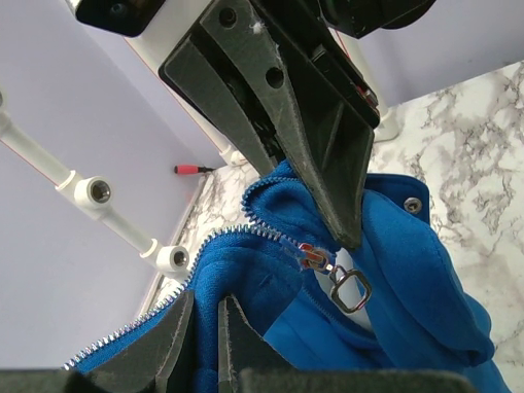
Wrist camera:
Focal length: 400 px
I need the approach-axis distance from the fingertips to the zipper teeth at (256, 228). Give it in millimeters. 24mm
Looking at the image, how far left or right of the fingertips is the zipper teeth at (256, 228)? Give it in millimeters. 18mm right
